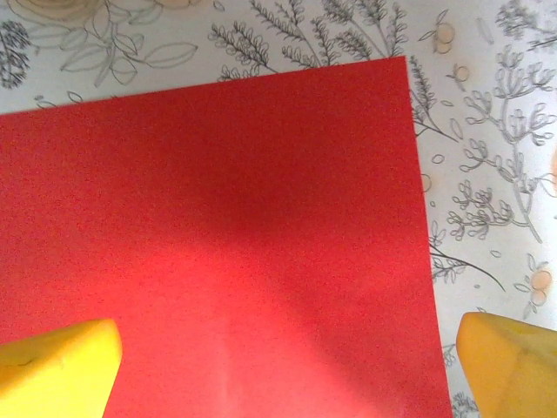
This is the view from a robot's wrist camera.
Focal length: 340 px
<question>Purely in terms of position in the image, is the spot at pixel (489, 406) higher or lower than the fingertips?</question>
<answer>In the image, the spot at pixel (489, 406) appears lower than the fingertips.</answer>
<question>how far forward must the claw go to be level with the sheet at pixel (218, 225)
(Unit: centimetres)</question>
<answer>The sheet at pixel (218, 225): 5.7 centimetres.</answer>
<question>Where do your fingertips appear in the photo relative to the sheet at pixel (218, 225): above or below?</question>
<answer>The fingertips appear below the sheet at pixel (218, 225) in the photo.</answer>
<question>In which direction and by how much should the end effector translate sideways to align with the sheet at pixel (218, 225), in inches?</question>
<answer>Probably 1.1 inches left.</answer>
